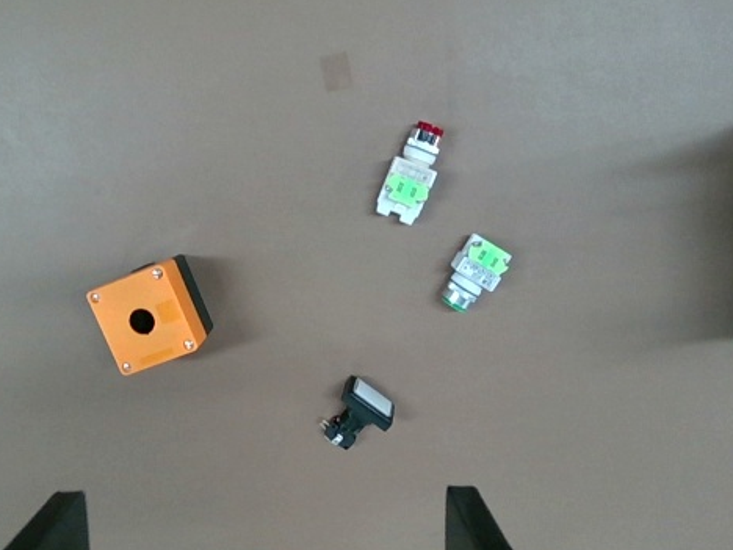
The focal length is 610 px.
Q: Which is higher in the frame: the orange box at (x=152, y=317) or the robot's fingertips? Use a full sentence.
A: In the frame, the orange box at (x=152, y=317) appears higher than the robot's fingertips.
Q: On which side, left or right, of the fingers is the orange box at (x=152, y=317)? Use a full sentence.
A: In this image, the orange box at (x=152, y=317) sits on the gripper's left.
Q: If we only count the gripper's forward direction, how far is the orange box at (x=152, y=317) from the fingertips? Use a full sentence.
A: For the fingertips to be even with the orange box at (x=152, y=317), the arm must advance 13.9 inches.
